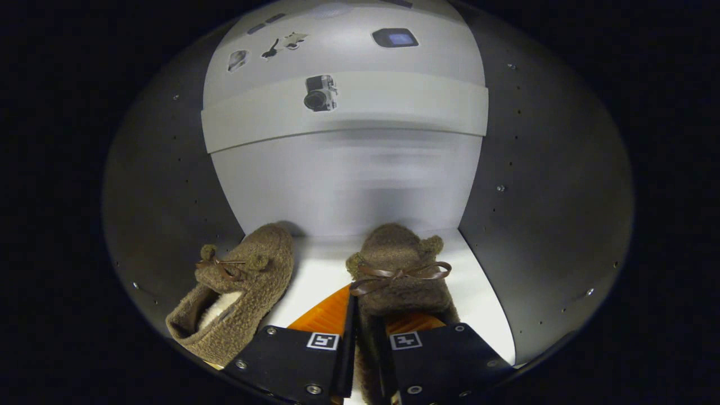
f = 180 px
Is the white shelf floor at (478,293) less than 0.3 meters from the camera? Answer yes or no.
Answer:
Yes
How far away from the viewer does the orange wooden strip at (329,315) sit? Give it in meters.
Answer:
0.091
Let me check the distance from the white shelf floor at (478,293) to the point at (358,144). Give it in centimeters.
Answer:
22.3
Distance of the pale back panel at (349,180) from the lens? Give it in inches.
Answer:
7.8
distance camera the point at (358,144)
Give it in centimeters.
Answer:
17.5
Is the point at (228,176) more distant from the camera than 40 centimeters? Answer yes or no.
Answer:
No
